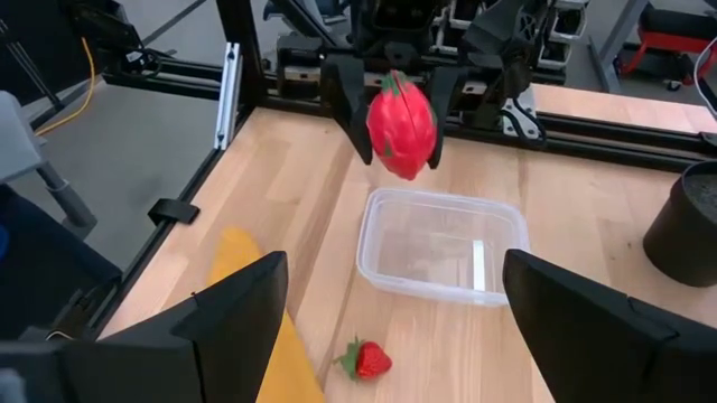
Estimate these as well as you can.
The forward offset of the red dragon fruit from the gripper's fingertips along the gripper's pointing direction is 0.14 m.
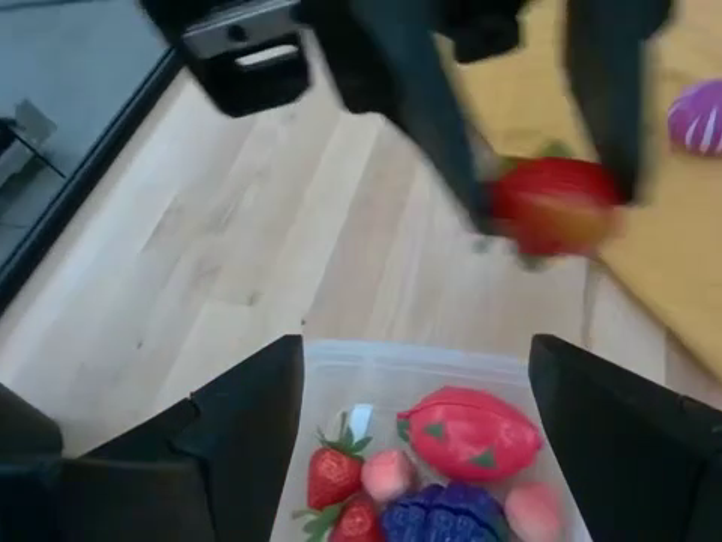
The forward offset of the tupperware from the gripper's fingertips along the gripper's pointing direction is 0.16 m.
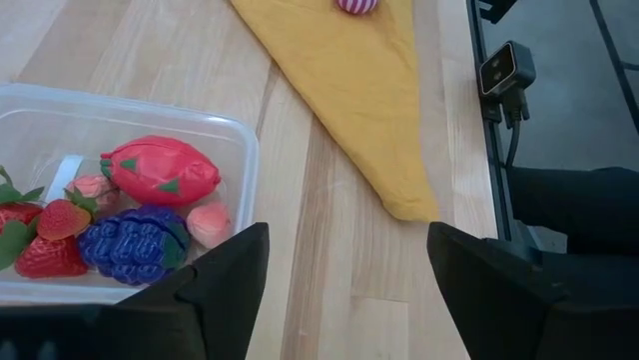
The forward offset of the pink dragonfruit from the gripper's fingertips along the gripper's pointing direction is 0.09 m.
